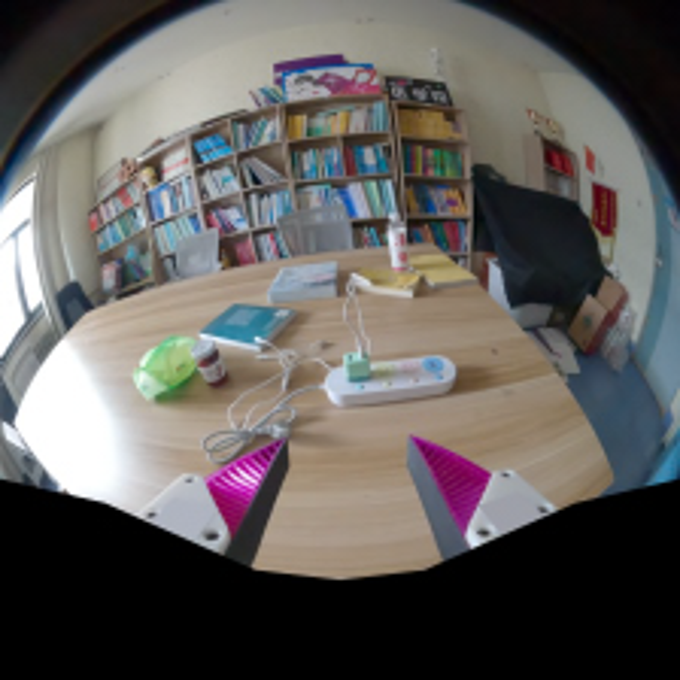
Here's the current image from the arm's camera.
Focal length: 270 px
[INFO] the surface at <426, 344> depth value (mm): 555
[INFO] camera depth of the small jar (mm): 480
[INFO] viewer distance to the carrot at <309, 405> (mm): no carrot visible
[INFO] more remote of the round wooden table at <517, 426> and the surface at <210, 135>: surface at <210, 135>
